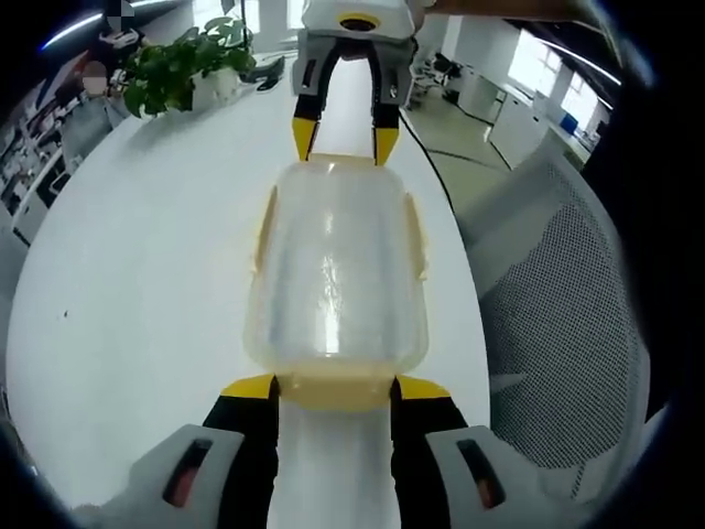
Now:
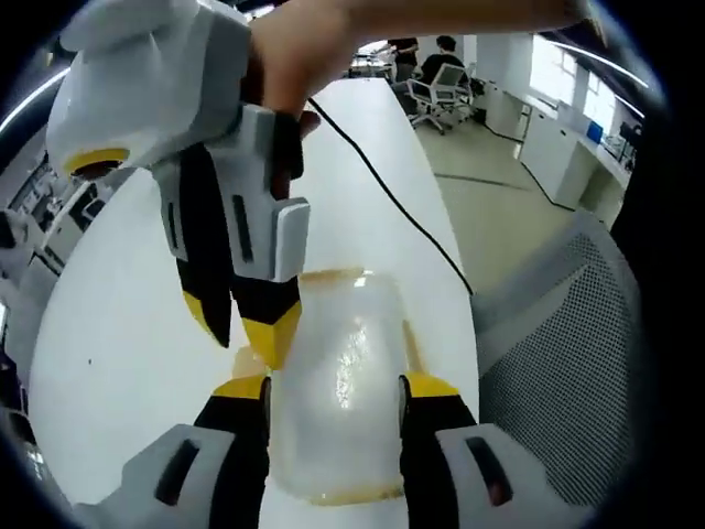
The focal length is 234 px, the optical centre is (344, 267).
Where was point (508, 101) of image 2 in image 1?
[483, 86]
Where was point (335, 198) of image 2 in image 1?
[329, 134]
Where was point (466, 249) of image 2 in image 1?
hidden
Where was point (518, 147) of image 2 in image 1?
[488, 128]
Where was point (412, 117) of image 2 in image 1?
hidden
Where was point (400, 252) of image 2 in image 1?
hidden
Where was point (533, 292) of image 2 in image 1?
[513, 204]
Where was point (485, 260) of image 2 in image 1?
hidden
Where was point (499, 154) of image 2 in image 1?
[468, 133]
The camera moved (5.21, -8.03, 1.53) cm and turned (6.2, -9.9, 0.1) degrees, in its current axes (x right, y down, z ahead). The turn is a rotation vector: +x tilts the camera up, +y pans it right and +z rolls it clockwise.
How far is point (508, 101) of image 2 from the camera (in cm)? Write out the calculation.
In image 1: (483, 86)
Lens distortion: too large to triangulate
Depth by eye ≈ 187.7 cm
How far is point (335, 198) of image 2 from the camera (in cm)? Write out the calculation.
In image 1: (329, 134)
Lens distortion: too large to triangulate
Depth by eye ≈ 36.8 cm
